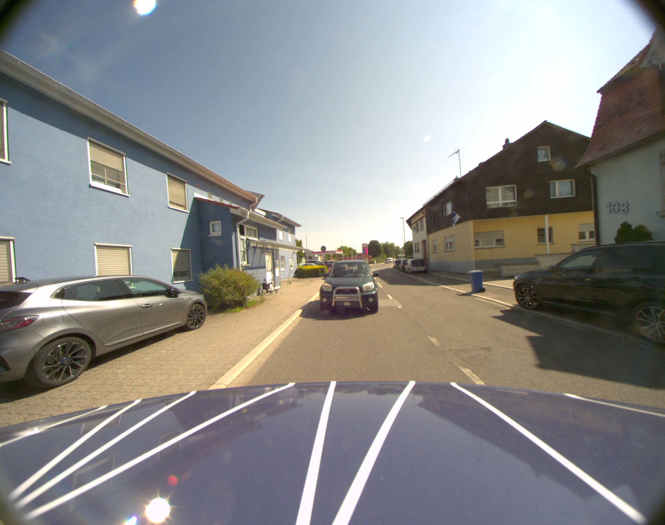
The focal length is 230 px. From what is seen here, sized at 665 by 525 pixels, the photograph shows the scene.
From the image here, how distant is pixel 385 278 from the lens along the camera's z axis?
2097cm

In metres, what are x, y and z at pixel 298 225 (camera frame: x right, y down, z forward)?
(-3.65, -4.08, 24.19)

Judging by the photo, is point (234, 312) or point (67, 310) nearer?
point (67, 310)

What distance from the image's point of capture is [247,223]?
36.3 feet

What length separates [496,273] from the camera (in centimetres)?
1767

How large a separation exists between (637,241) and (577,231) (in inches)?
542

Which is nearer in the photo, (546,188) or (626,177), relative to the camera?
(626,177)

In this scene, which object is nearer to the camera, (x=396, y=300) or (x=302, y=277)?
(x=396, y=300)

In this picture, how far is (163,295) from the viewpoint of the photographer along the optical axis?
4.94 metres

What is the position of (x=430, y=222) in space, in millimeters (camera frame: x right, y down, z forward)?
(10833, -4715, 26045)

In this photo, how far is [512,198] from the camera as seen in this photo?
17.7 m

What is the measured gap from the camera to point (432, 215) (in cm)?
2597

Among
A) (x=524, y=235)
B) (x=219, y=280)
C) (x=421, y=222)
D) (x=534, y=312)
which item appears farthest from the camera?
(x=421, y=222)

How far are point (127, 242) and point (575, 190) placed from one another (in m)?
26.0

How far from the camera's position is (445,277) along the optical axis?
18.1 m

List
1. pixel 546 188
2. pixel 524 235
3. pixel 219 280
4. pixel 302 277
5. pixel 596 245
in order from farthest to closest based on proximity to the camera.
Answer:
pixel 302 277 → pixel 524 235 → pixel 546 188 → pixel 596 245 → pixel 219 280

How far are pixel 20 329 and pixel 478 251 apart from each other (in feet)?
74.6

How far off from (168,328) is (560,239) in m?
24.5

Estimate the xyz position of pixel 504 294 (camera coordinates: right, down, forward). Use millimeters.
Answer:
(7060, 1219, 9684)

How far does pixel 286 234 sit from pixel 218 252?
41.4 feet

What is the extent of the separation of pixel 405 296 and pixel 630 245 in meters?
7.08

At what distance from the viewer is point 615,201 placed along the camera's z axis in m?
8.03

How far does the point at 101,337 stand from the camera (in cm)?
355
